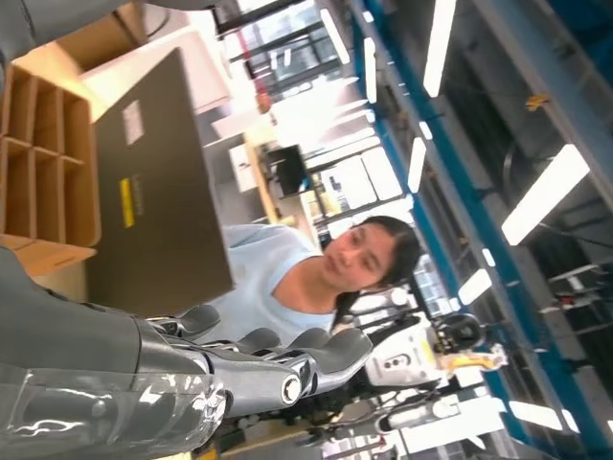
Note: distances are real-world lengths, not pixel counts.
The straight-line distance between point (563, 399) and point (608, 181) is 2.07 m.
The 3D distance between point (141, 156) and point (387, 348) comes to 1.74 m.
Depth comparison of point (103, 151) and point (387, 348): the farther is point (387, 348).
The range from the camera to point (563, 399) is 3.41 m.
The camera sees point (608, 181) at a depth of 2.17 m.
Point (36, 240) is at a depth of 0.33 m.
